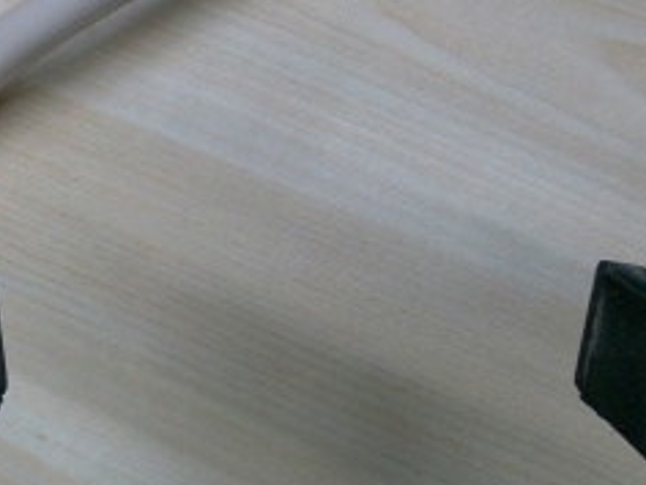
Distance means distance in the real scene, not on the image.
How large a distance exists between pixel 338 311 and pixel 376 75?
6.0 centimetres

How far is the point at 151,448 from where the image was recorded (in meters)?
0.129

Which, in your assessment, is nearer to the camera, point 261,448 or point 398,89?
point 261,448

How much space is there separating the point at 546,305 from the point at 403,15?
0.263ft

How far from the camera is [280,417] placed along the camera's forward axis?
133mm

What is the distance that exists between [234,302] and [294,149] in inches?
1.59

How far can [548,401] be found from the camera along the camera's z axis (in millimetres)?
139

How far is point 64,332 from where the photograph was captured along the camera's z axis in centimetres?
13.2

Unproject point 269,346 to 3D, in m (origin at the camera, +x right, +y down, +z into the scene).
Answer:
(-0.013, 0.024, 0.136)

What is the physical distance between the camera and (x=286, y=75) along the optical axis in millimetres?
151

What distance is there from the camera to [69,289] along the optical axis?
5.31 inches

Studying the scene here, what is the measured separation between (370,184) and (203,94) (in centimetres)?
4.8

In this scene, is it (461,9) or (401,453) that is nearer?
(401,453)

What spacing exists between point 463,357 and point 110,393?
0.080 meters

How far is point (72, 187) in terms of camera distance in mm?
140

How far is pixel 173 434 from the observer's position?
0.130m

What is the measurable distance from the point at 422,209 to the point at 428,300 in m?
0.022

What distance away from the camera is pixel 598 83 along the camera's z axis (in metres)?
0.157

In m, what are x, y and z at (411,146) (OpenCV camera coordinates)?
(0.021, -0.023, 0.150)

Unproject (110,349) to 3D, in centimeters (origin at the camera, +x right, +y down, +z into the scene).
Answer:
(-4.9, 2.5, 13.2)
